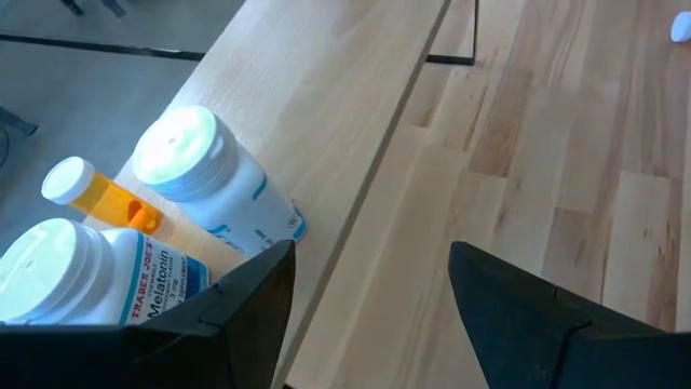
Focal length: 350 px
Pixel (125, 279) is 20.5 centimeters above the work surface.
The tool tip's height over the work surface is 21.2 centimeters.
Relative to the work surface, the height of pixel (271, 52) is 14.9 centimeters.
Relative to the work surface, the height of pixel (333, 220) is 14.7 centimeters.
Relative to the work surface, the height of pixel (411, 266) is 0.0 centimeters.
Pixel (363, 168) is 14.8 centimeters above the work surface.
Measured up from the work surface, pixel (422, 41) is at 15.0 centimeters.
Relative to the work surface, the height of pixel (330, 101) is 14.9 centimeters.
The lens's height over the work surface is 31.5 centimeters.
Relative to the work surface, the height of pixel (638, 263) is 0.0 centimeters.
